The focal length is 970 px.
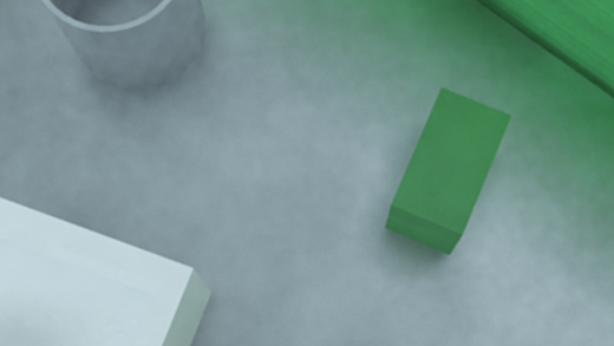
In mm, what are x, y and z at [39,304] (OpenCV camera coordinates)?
(-147, 72, 534)

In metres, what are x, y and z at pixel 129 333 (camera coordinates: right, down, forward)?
(-0.097, 0.088, 0.528)

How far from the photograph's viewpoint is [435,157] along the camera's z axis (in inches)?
19.63

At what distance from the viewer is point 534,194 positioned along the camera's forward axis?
0.548 meters

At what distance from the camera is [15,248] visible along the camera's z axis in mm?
543

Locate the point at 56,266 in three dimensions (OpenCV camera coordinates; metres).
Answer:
(-0.139, 0.052, 0.540)

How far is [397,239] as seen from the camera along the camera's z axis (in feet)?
1.782

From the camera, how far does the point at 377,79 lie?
56.9 centimetres

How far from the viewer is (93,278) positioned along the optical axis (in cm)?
53.7

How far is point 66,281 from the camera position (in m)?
0.537

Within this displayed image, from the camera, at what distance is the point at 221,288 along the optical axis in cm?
53.8

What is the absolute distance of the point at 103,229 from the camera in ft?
1.799
